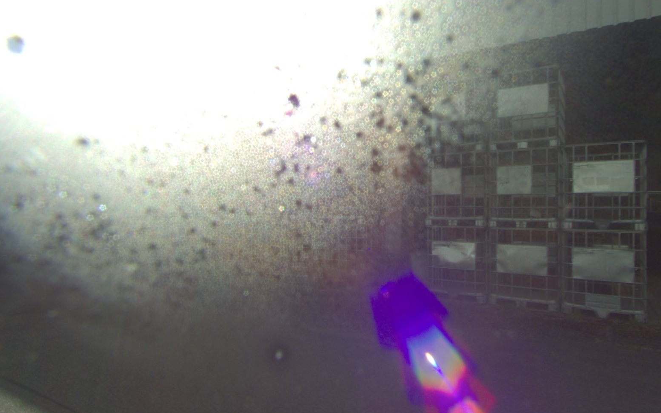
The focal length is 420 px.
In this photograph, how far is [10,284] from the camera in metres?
8.50

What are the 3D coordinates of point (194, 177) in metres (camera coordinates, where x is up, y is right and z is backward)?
(0.71, -3.52, -10.99)

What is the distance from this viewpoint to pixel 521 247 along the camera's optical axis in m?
7.23

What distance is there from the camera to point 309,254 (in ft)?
32.7

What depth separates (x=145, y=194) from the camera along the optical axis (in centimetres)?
1198

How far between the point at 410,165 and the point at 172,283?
17.2 feet

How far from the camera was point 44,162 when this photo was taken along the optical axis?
102 feet

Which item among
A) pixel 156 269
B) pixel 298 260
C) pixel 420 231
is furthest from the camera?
pixel 156 269

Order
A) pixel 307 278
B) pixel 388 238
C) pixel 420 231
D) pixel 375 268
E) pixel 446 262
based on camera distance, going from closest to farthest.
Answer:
1. pixel 375 268
2. pixel 446 262
3. pixel 388 238
4. pixel 307 278
5. pixel 420 231

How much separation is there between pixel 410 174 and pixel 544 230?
8.55 feet

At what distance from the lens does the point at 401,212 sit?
7.12 meters

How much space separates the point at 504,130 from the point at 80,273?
9.62 m

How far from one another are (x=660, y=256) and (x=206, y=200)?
425 inches

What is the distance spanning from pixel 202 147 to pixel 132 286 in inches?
133

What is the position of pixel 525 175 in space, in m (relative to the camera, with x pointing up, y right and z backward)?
(0.44, 2.89, -6.13)

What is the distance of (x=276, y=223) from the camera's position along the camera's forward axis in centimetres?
867

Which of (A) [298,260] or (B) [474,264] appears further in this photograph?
(A) [298,260]

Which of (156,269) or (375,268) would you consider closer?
(375,268)

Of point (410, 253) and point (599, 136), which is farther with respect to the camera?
point (599, 136)

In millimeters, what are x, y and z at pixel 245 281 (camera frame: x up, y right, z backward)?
(-1511, -1778, -8875)

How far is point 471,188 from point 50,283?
27.7 ft

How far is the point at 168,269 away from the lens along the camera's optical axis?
1028 centimetres

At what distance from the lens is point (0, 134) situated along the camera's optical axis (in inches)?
629
